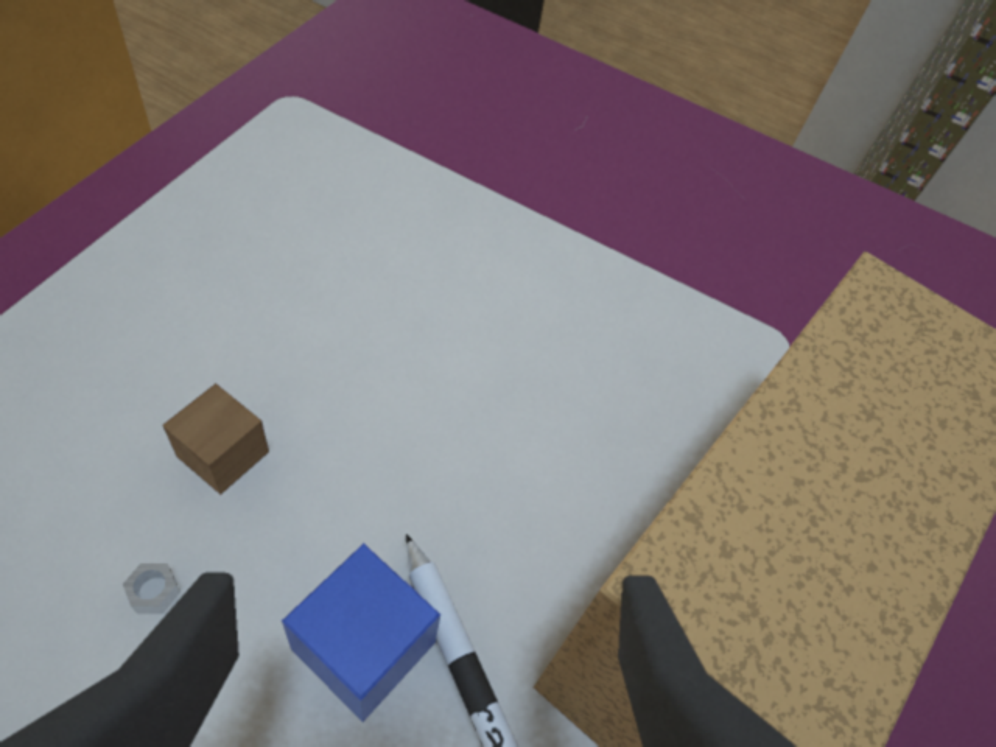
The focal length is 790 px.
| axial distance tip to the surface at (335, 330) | 16 centimeters. |
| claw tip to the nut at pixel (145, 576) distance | 13 centimeters. |
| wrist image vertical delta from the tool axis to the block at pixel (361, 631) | Down 4 centimeters. |
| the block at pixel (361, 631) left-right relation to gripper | Left. |
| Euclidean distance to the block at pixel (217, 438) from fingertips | 13 centimeters. |
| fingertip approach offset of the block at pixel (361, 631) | 6 centimeters. |
